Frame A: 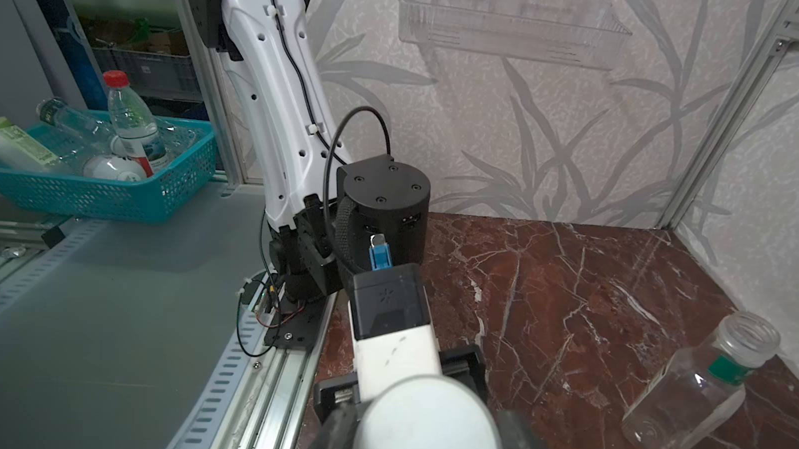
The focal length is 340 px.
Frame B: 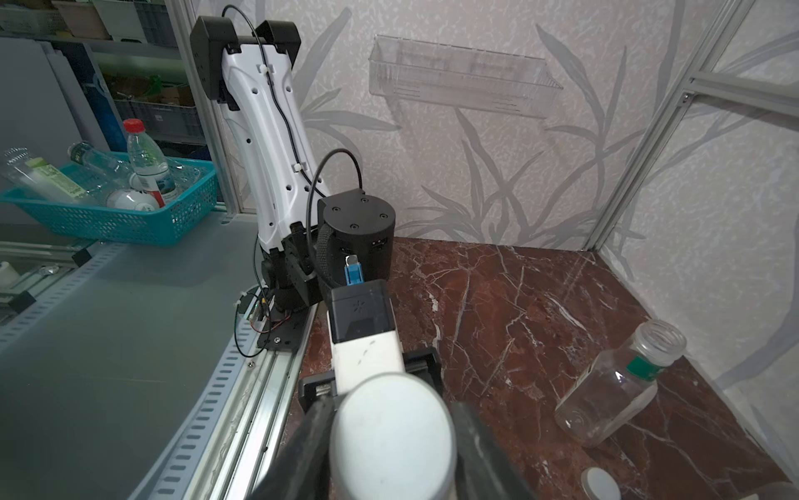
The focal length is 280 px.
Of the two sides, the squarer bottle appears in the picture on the right.
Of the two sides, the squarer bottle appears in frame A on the right.
